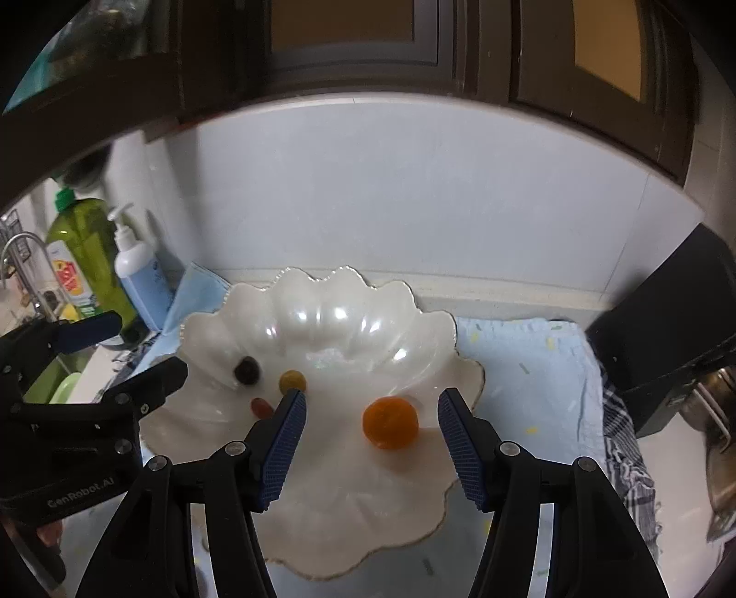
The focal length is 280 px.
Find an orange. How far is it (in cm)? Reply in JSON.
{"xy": [389, 418], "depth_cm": 20.5}
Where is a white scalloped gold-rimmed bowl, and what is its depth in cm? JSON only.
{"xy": [361, 343], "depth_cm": 28.9}
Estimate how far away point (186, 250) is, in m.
0.31
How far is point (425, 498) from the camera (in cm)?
15.3
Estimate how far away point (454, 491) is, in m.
0.19
